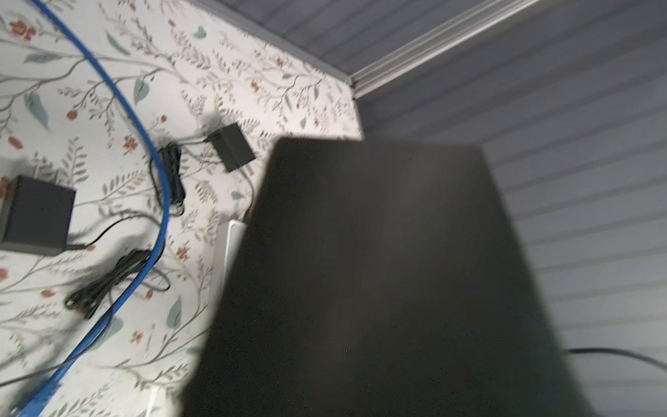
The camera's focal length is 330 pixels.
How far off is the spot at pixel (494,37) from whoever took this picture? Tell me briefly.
I'd say 69.1 cm.
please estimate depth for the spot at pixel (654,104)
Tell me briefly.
I'd say 54.1 cm.
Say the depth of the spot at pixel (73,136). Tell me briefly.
33.0 cm from the camera.
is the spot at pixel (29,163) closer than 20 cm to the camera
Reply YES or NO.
NO.
